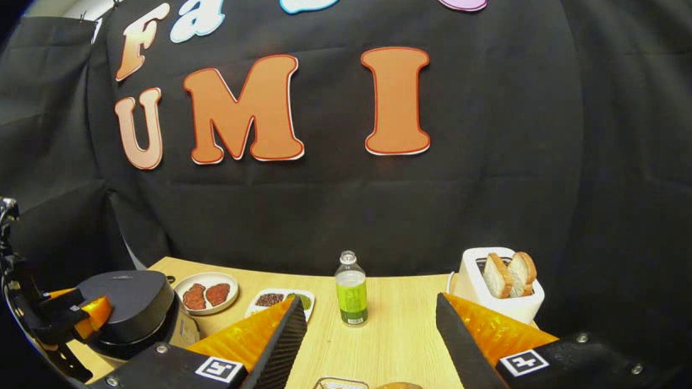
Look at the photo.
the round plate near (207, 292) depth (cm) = 63.6
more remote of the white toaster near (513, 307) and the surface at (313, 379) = surface at (313, 379)
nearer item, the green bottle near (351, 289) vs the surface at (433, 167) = green bottle near (351, 289)
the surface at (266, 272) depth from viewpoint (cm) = 83.0
